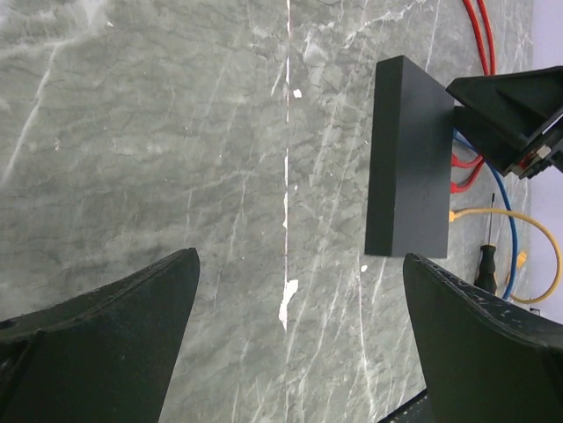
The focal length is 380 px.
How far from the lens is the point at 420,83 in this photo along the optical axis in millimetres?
308

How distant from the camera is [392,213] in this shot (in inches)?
11.20

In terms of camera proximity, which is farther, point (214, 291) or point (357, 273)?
point (357, 273)

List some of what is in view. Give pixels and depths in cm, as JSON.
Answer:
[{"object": "switch", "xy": [409, 159], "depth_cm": 29.6}]

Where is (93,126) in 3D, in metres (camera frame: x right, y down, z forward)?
(-0.079, -0.036, 0.167)

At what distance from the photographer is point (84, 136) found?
0.541ft

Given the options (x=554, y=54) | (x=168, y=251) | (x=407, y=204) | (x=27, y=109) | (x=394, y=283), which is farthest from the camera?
(x=554, y=54)

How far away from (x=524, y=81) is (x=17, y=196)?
1.061ft

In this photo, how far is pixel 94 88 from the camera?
0.167 meters

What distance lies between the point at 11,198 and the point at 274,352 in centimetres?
15.9

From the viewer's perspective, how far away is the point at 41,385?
0.069 m

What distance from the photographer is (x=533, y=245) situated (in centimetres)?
67.6

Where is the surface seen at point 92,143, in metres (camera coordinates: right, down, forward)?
(-0.079, -0.029, 0.167)

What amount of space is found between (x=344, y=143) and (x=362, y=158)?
2.5 centimetres

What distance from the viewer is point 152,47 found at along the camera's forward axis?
0.183 m

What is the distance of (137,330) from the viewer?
4.06 inches

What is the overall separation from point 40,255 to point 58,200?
22 mm

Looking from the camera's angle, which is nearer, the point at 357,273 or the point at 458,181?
the point at 357,273
